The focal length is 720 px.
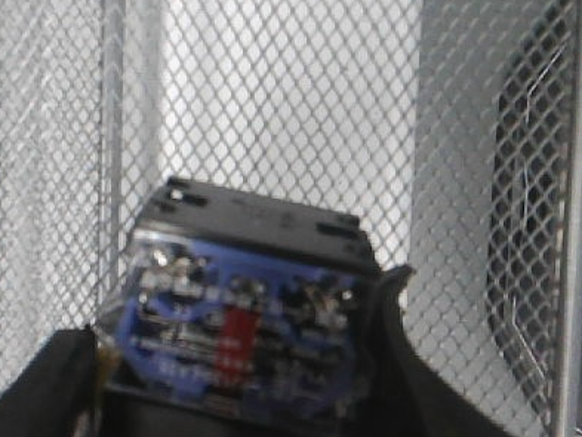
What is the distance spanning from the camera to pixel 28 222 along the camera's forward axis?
24.7 cm

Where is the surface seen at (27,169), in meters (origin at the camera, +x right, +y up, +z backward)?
(-0.092, 0.017, -0.246)

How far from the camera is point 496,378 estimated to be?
251 millimetres

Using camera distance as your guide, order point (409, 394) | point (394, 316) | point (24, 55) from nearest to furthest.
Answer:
point (409, 394), point (394, 316), point (24, 55)

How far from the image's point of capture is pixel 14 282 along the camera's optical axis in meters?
0.25

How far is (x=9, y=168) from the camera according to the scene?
245 millimetres

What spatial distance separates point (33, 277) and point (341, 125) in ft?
0.39

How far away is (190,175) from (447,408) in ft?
0.56

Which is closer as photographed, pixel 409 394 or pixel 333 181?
pixel 409 394

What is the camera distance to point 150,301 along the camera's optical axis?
0.11 meters

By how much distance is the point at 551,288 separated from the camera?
243mm

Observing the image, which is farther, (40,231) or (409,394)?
(40,231)

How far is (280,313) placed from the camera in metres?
0.11

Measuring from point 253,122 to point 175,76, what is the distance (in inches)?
1.23

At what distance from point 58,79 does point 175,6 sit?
4.8cm

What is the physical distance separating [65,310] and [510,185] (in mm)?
156

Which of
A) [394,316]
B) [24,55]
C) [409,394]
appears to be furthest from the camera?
[24,55]

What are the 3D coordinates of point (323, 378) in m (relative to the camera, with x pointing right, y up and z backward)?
(0.005, -0.023, -0.106)

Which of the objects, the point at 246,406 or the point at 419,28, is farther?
the point at 419,28

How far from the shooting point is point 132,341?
10.5 centimetres

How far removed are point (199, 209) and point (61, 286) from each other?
0.491ft

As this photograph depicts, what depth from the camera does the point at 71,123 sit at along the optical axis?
247mm

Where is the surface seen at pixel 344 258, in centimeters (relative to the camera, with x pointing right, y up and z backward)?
(0.8, -0.6, -10.9)
